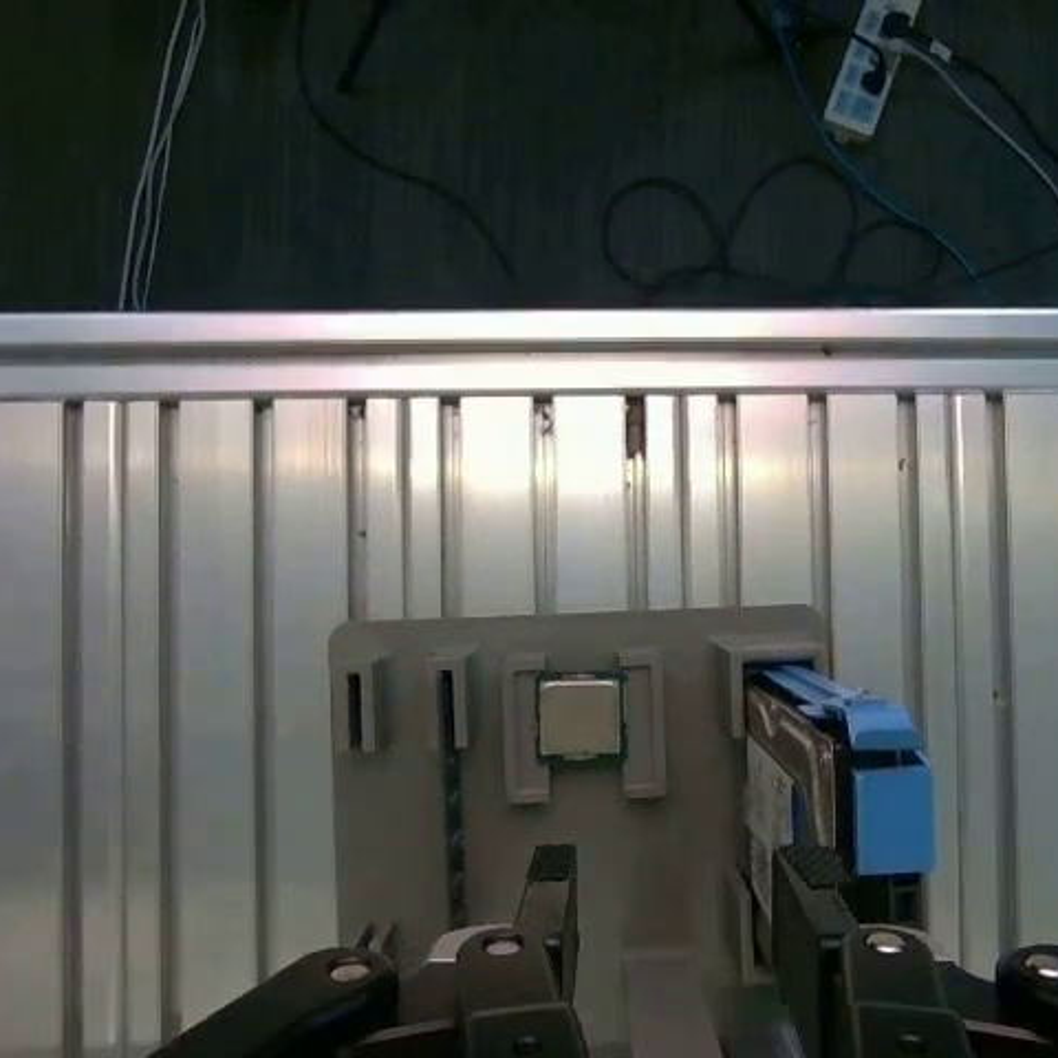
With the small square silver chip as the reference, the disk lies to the right in the picture.
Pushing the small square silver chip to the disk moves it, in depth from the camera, closer
